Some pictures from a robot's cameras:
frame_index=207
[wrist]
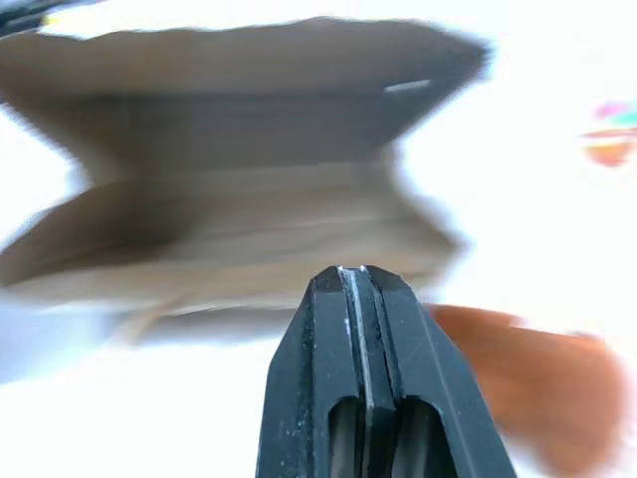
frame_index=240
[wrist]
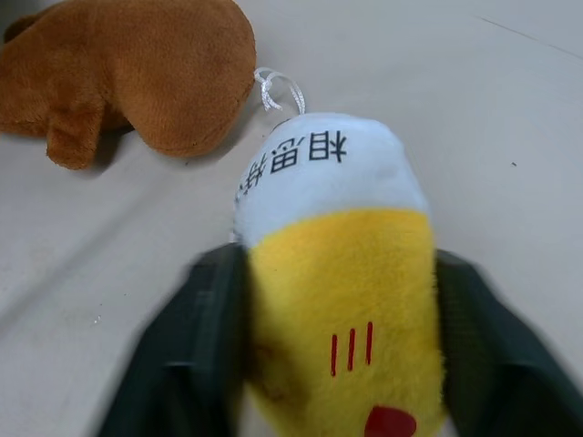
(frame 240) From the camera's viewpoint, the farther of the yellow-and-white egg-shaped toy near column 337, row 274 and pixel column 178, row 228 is pixel column 178, row 228.
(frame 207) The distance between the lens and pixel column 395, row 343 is 2.5 inches.
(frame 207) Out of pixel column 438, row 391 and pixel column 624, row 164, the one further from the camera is pixel column 624, row 164.
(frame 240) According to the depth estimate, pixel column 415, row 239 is 3.2 inches from the camera.
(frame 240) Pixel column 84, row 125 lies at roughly 5.1 inches from the camera.
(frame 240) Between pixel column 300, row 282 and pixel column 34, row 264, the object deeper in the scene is pixel column 34, row 264.
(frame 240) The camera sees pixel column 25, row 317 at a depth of 4.4 inches.
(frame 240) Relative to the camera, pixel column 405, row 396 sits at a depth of 2.8 inches.
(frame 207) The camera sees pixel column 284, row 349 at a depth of 2.6 inches.
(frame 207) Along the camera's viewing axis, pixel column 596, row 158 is 13.2 inches out.
